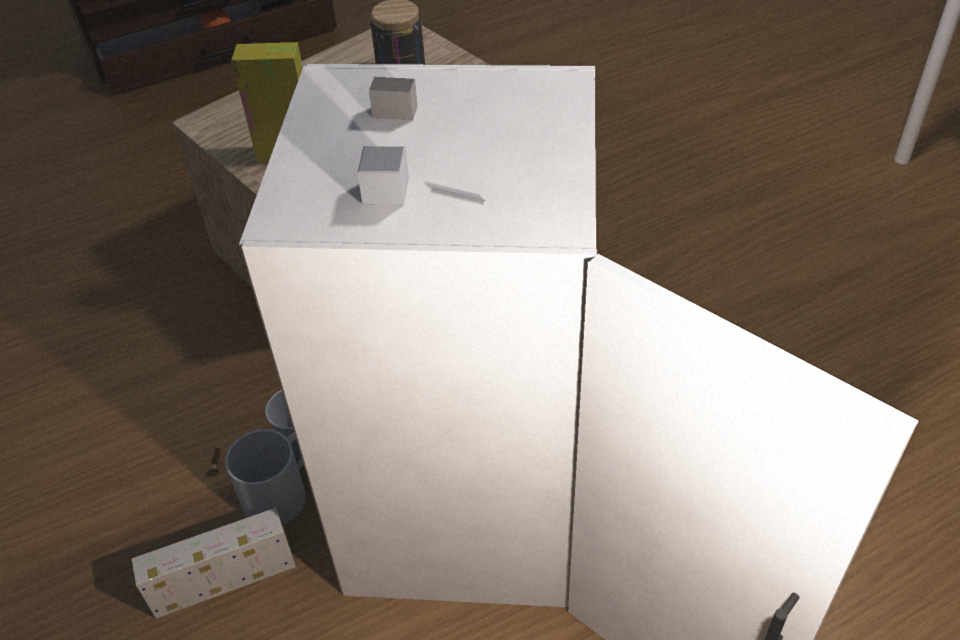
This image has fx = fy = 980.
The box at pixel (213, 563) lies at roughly 125 centimeters from the camera.
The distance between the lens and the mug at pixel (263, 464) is 141 centimeters.
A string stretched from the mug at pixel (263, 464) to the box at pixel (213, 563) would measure 19 centimeters.
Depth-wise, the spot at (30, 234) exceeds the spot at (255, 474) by 42 centimeters.
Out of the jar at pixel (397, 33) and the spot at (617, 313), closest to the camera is the spot at (617, 313).
